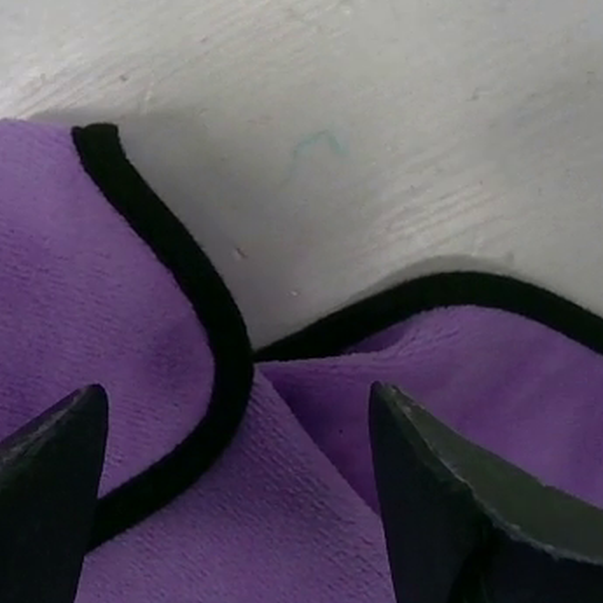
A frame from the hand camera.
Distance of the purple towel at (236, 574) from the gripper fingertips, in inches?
2.2 in
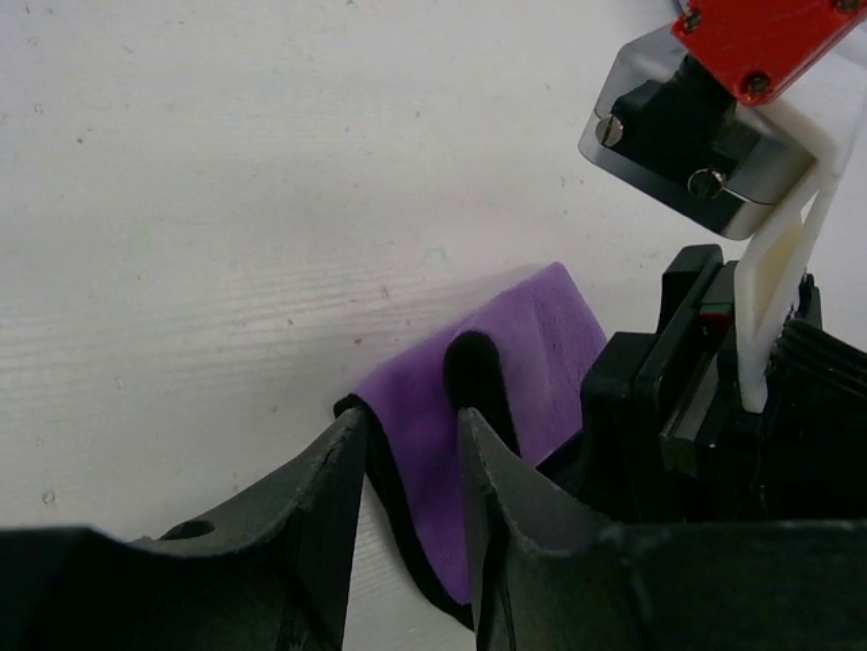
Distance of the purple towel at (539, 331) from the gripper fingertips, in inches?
6.0 in
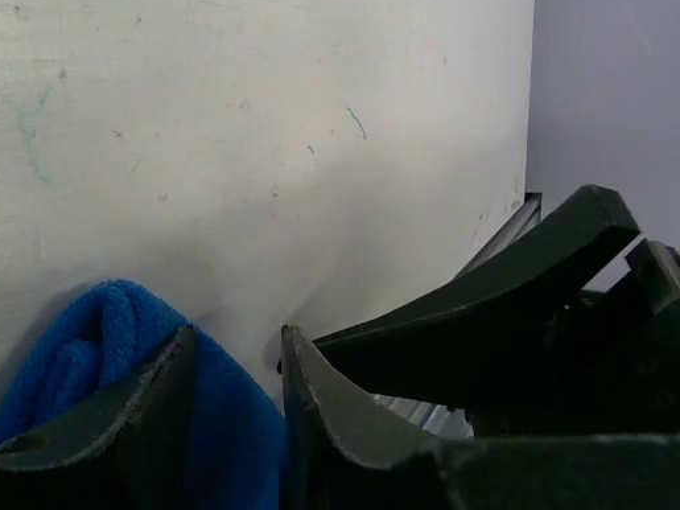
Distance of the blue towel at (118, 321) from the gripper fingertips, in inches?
1.5 in
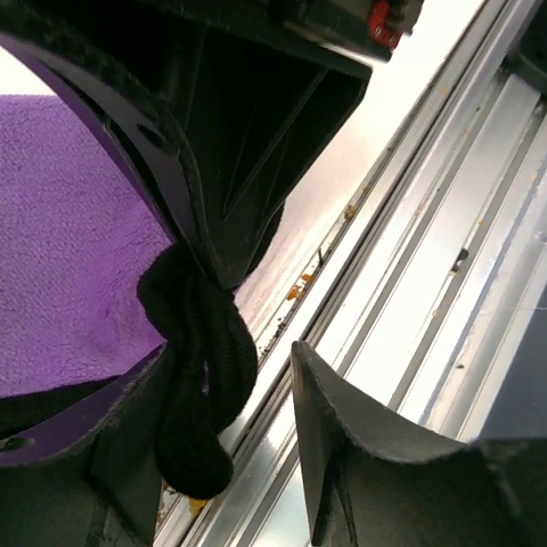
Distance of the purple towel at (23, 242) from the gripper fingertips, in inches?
3.8 in
